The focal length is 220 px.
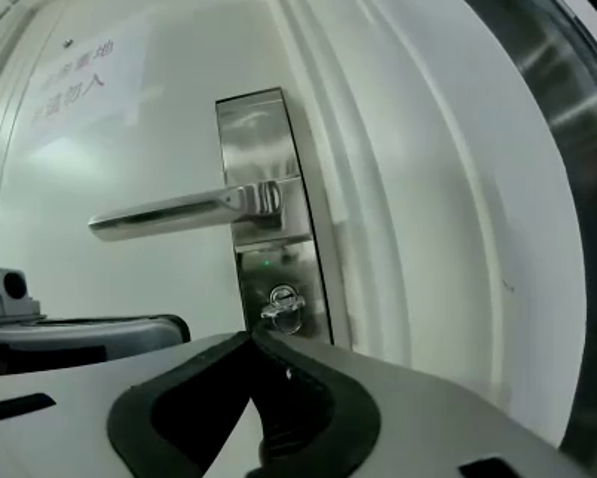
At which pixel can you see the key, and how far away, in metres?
(282, 310), 0.168 metres

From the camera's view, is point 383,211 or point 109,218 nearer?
point 109,218

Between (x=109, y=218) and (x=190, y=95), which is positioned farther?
(x=190, y=95)

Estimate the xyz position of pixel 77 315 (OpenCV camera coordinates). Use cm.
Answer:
(-23.4, 9.2, 16.6)

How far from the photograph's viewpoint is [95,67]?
0.19 metres

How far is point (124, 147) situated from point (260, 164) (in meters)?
0.16

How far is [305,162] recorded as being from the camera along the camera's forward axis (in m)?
0.19

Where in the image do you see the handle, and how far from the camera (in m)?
(189, 210), 0.114 m

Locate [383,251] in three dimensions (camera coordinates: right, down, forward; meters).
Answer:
(0.058, 0.009, 0.154)

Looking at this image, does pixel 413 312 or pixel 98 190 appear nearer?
pixel 413 312

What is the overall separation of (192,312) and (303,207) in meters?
0.13

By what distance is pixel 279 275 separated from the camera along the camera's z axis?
0.562ft

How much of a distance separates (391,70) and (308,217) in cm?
14.2

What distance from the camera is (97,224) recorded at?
107mm

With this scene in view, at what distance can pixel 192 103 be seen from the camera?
0.20 metres

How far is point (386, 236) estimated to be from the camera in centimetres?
15.4

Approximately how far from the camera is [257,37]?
207 mm

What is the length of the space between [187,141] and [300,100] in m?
0.12

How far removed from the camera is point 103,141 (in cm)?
18.3
